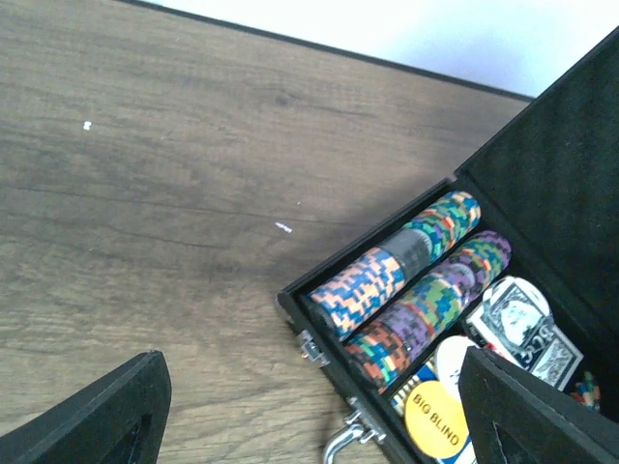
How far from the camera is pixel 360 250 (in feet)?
0.973

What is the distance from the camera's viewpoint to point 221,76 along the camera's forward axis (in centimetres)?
37.6

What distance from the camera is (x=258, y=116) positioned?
0.368 m

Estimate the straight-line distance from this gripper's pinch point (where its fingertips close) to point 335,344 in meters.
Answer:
0.159

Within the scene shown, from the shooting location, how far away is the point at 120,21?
0.372 metres

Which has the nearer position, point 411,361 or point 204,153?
point 411,361

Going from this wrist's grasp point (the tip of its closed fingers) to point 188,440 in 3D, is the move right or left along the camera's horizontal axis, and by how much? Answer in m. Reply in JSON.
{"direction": "left", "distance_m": 0.079}

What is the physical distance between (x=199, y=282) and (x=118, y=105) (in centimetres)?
17.8

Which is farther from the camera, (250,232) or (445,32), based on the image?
(445,32)

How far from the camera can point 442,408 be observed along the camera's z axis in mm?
257

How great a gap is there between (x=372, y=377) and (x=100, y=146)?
0.903 ft

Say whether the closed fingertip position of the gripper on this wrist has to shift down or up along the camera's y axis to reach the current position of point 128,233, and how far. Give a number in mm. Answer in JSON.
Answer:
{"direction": "up", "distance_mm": 36}

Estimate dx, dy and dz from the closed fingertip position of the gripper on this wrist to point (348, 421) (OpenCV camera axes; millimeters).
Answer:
(22, 86, 148)

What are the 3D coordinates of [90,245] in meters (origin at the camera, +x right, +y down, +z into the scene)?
(-0.160, 0.007, 0.270)

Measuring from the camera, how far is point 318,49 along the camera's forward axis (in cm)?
43.9

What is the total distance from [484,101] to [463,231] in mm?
250

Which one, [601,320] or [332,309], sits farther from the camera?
[601,320]

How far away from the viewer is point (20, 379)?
22.5 cm

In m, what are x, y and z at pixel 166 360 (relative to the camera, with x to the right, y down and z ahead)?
(-0.098, 0.083, 0.252)

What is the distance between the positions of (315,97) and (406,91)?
0.397ft

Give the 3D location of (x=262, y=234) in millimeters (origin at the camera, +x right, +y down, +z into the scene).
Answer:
(-42, -1, 313)

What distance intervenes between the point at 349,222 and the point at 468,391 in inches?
10.12

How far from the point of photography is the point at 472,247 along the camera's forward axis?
1.056 feet

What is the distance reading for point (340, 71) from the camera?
0.432m

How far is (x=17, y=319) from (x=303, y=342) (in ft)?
0.600

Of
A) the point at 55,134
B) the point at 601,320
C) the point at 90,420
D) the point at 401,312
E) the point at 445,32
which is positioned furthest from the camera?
the point at 445,32

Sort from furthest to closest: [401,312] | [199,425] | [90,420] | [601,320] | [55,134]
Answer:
1. [601,320]
2. [55,134]
3. [401,312]
4. [199,425]
5. [90,420]
